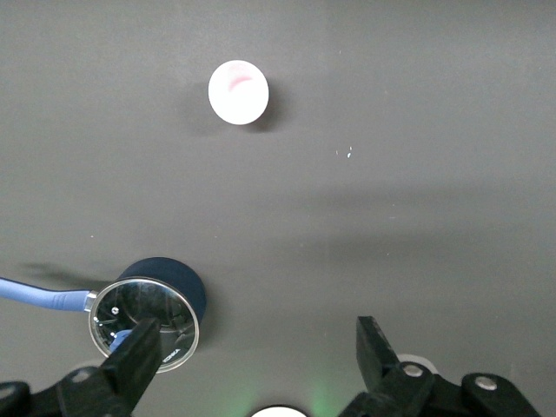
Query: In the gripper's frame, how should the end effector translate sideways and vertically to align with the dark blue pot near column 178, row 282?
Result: 6.0 in left and 3.3 in down
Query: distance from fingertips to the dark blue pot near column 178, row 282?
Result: ~15.9 in
